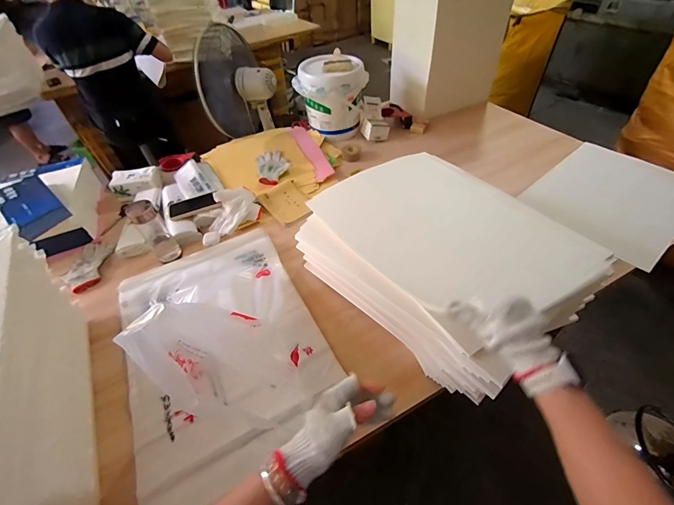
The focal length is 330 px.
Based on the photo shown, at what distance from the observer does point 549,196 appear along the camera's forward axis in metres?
1.023

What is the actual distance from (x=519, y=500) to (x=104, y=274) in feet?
4.750

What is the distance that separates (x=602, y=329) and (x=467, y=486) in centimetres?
89.1

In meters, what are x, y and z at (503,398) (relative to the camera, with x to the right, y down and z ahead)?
(0.615, 0.539, 1.205)

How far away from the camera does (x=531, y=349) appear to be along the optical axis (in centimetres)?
38.3

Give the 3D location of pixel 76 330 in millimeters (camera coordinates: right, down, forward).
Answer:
(-555, 165, 694)

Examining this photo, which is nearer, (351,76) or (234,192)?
(234,192)

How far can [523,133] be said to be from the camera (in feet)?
4.136

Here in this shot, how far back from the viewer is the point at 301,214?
1.039m

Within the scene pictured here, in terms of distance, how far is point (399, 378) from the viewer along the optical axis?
0.656 meters

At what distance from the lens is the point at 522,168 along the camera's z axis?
3.675ft

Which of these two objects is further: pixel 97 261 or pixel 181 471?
pixel 97 261

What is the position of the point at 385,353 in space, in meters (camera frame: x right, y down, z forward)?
(0.104, 0.218, 0.703)

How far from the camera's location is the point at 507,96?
2.138 metres

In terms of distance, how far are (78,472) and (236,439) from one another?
23.9cm

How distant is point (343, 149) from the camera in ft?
4.104

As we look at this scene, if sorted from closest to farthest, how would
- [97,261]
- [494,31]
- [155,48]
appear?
[97,261] → [494,31] → [155,48]

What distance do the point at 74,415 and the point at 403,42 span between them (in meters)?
1.516

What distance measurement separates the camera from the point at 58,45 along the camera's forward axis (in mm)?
1572

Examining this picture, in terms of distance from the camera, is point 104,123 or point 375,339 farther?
point 104,123

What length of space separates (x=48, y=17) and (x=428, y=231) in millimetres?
1975

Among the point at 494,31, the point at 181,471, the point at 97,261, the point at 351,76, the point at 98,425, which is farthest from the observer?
the point at 494,31

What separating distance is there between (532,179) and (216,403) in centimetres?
112.5
